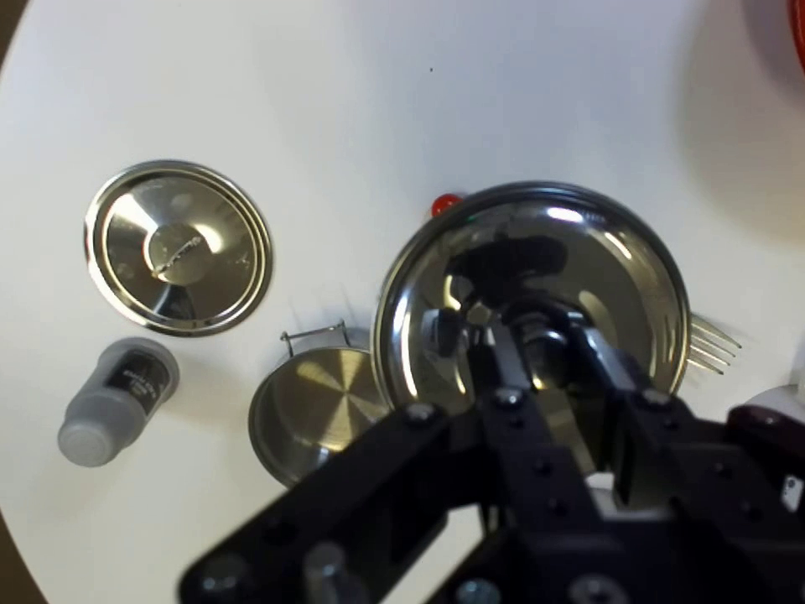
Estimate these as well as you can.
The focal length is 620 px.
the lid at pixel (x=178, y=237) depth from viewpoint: 0.329 m
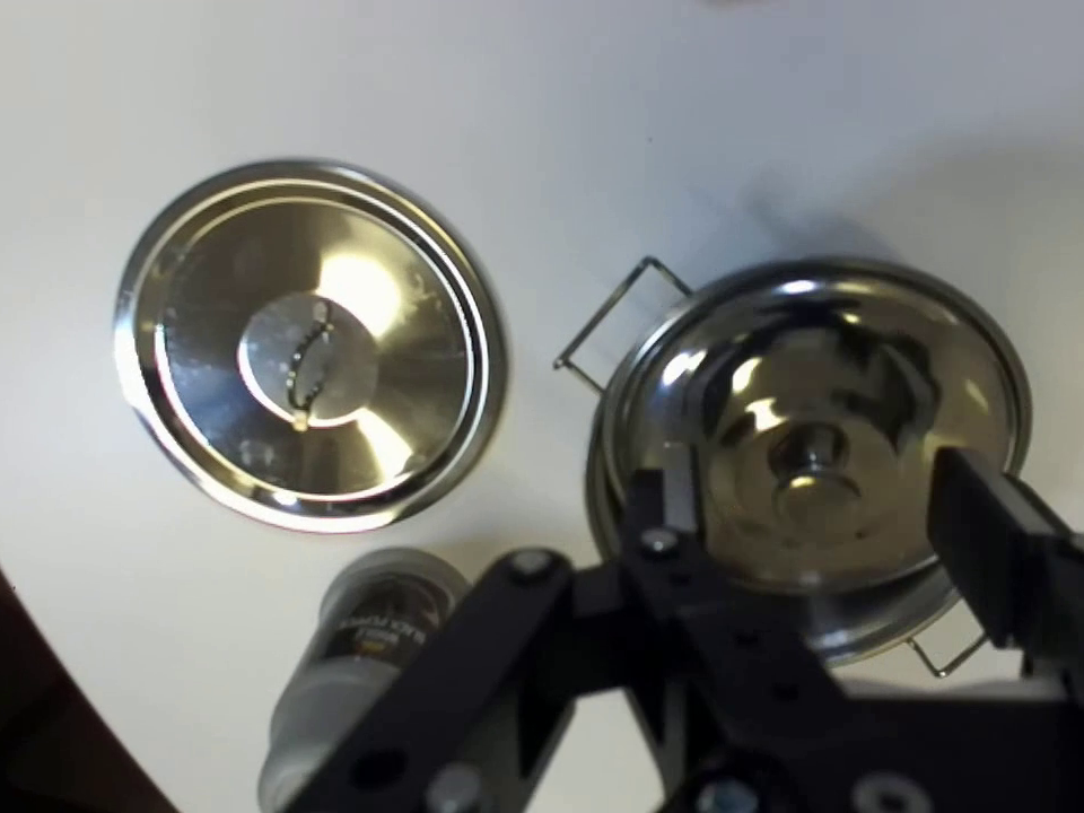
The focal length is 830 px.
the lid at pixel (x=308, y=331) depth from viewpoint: 0.213 m
